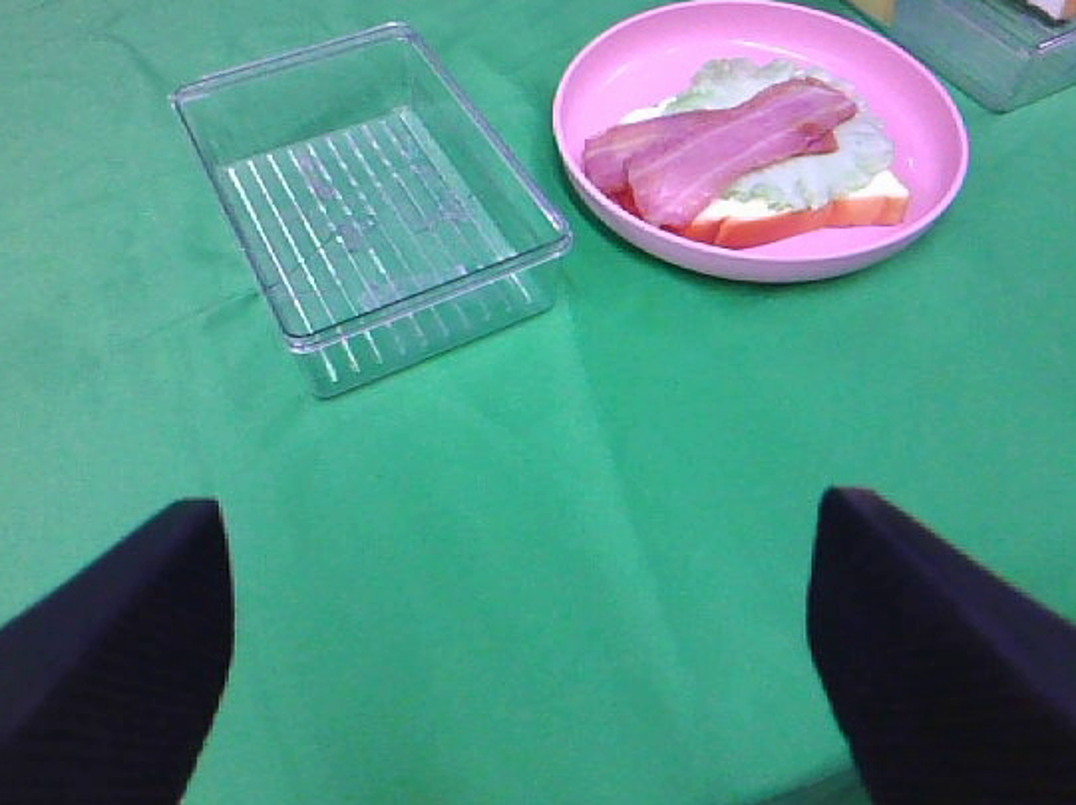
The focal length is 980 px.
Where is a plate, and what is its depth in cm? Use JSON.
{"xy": [647, 58], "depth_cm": 57.4}
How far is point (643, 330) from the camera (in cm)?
45.9
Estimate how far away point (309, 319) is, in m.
0.46
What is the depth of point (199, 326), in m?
0.46
